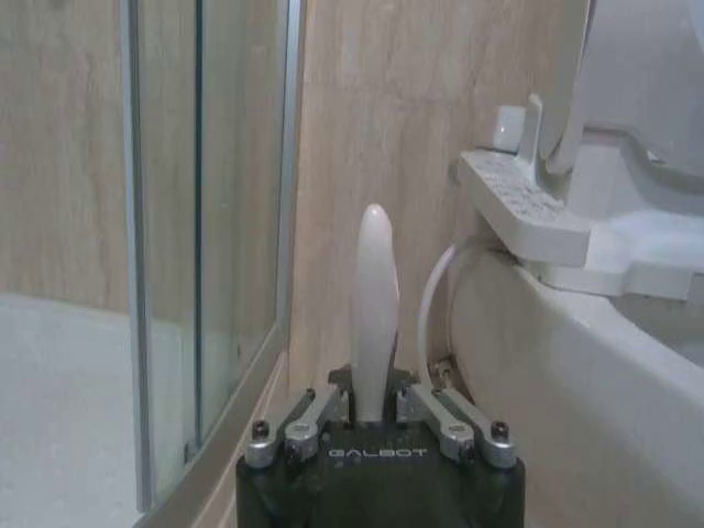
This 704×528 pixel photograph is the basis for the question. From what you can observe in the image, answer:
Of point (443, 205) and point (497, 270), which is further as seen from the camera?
point (443, 205)

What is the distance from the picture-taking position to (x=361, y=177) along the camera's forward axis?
31.84 inches

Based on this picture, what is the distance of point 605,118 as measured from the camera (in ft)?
1.44

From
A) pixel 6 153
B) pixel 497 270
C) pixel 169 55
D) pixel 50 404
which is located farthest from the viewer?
pixel 6 153

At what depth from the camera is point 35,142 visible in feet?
2.73

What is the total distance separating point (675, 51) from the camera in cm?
40.6

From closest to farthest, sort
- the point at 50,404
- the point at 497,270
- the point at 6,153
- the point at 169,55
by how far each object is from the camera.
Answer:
the point at 169,55 < the point at 497,270 < the point at 50,404 < the point at 6,153

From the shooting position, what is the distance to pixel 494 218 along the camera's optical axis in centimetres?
38.0

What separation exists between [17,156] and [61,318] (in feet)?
0.98

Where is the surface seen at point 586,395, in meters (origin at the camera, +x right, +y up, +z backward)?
(0.221, -0.092, -0.344)

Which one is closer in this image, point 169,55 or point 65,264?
point 169,55

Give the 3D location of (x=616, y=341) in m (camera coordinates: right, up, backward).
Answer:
(0.235, -0.050, -0.324)

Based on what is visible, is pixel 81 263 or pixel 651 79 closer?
pixel 651 79

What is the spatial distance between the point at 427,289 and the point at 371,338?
44.3cm

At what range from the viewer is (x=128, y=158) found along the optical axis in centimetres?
36.8

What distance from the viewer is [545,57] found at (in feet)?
2.47

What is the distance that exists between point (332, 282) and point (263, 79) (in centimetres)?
35.7

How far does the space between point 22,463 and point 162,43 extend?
544 millimetres

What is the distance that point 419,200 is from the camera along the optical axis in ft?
2.66

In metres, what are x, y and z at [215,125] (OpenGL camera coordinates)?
(-0.190, 0.143, -0.477)

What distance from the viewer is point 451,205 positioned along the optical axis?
2.657 ft

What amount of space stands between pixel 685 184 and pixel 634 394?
0.992ft

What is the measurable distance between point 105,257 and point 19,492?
45.3cm
